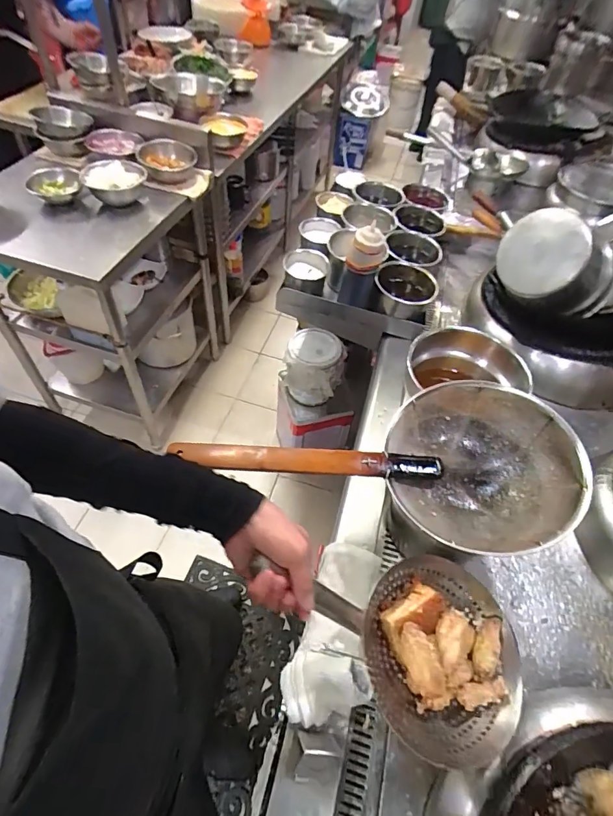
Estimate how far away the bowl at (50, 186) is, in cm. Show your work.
Opposite edges: (25, 186), (82, 186)
Actual size ≈ 16.1 cm
Size in pixels = 82 - 25 = 57 px
Focal length ≈ 420 px
Distance from the camera = focal length * actual size / size in pixels = 420 * 16.1 / 57 = 118.6 cm
